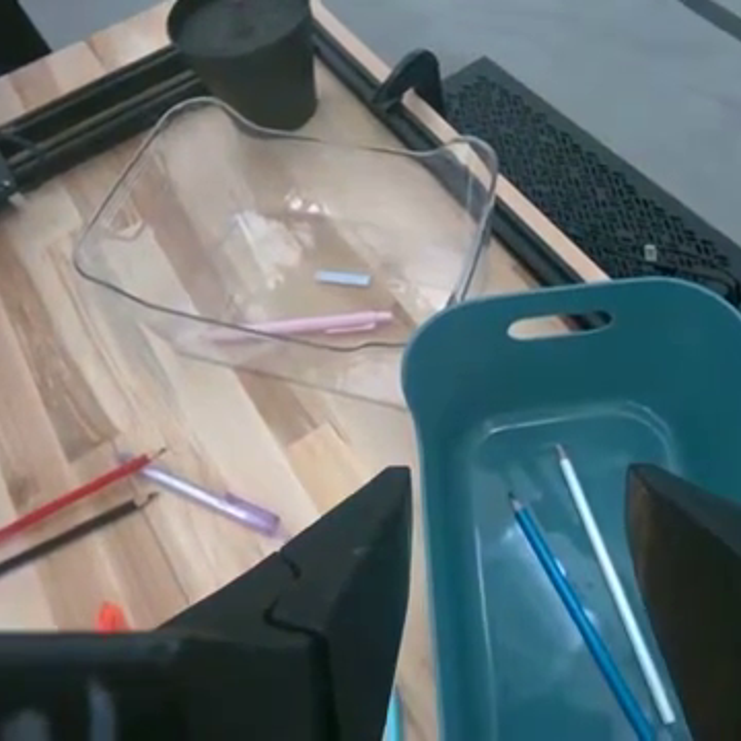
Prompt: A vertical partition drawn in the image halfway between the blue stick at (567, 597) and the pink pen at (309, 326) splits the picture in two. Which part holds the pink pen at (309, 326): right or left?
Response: left

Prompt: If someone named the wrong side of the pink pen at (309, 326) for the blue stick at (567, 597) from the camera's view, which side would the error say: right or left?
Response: left

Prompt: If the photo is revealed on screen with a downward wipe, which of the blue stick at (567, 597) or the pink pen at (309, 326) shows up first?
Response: the pink pen

